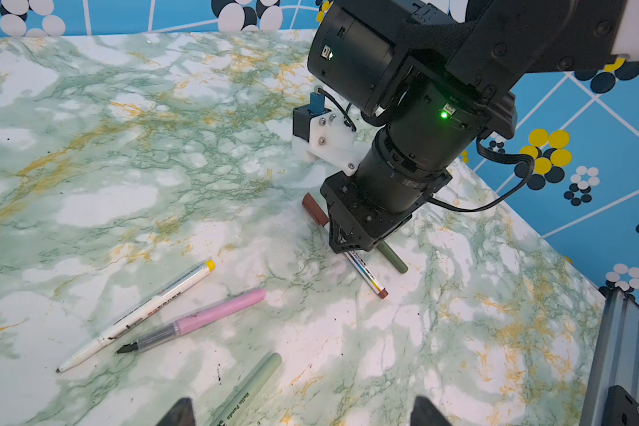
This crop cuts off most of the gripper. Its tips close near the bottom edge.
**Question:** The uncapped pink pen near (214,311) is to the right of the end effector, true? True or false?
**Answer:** false

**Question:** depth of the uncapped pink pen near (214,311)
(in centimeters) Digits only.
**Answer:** 27.2

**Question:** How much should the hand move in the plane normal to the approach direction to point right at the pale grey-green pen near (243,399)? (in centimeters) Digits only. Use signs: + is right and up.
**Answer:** -4.0, -12.8

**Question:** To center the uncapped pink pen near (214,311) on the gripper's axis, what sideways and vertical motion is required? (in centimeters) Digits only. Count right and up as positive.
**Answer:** -6.8, -9.2

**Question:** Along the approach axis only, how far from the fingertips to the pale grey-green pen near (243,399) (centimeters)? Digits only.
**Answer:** 10.2

